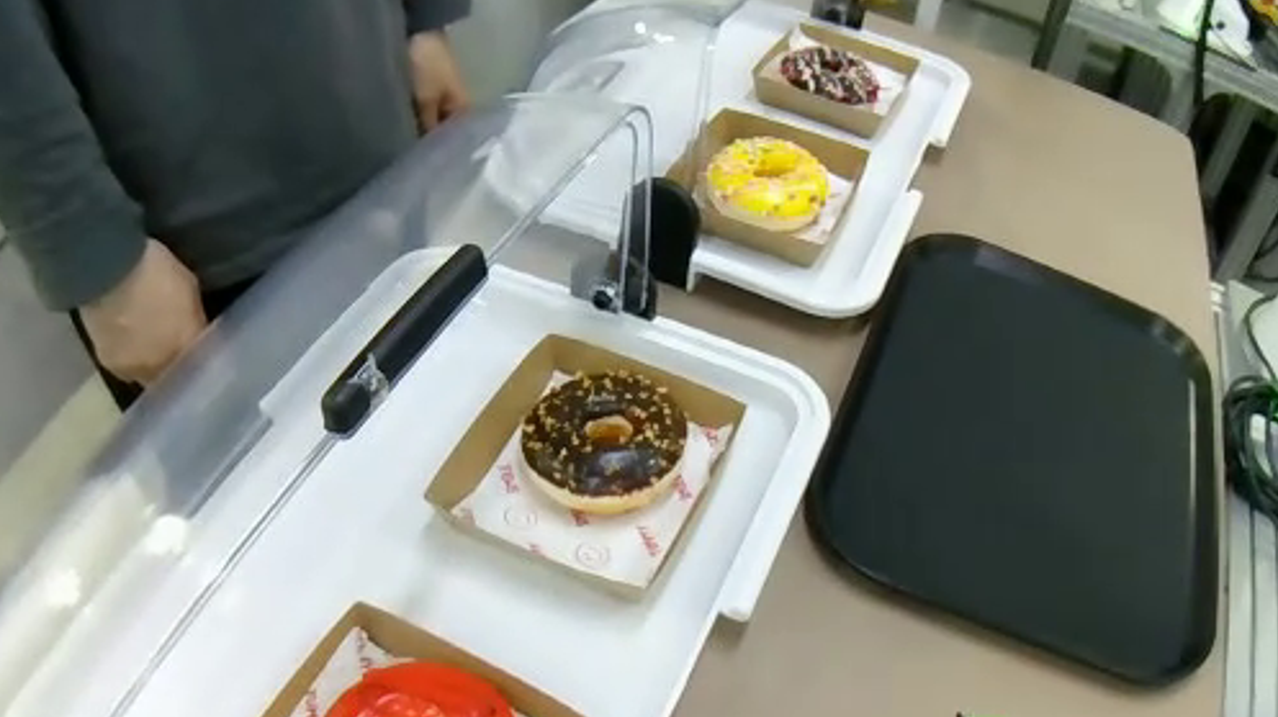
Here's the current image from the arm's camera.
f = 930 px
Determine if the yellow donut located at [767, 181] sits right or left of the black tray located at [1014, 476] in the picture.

left

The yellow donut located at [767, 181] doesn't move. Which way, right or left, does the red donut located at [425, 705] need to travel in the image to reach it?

right

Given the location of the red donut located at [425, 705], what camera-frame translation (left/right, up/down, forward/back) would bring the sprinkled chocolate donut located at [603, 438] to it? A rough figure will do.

7 cm left, 12 cm down, 12 cm back

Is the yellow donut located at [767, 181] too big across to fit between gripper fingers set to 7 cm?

yes

